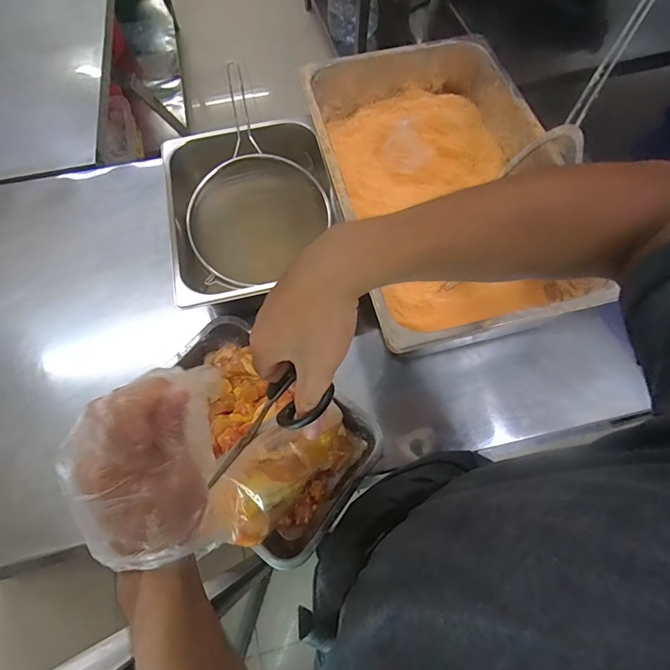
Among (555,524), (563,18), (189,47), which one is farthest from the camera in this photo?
(189,47)

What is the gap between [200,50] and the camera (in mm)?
2280

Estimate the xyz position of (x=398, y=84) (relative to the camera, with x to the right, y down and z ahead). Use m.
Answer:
(0.113, -0.447, 0.710)

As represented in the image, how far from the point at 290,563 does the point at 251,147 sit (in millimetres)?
616

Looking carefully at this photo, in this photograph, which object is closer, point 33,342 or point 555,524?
point 555,524

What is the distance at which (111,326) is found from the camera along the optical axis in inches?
26.07

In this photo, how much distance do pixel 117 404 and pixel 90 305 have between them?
1.720 feet

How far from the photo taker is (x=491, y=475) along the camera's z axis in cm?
32.3

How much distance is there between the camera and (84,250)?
2.333 feet

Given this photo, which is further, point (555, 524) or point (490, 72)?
point (490, 72)

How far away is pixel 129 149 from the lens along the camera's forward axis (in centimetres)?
144.4

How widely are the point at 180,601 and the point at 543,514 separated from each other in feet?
0.77

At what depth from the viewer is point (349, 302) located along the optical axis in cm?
28.1

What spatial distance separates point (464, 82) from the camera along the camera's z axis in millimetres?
710

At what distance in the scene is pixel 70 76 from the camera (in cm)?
120.8

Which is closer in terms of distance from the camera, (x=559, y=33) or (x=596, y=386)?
(x=596, y=386)

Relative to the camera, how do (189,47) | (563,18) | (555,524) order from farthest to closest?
(189,47) > (563,18) > (555,524)

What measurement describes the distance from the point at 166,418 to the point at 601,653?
0.834ft

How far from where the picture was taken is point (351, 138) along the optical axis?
27.35 inches

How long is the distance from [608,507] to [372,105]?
721 millimetres

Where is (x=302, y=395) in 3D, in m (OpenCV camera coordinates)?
(-0.025, 0.045, 0.299)

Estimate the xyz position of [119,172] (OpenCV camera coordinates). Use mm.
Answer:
(-413, -311, 763)

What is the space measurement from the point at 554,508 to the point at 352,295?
17.5 cm
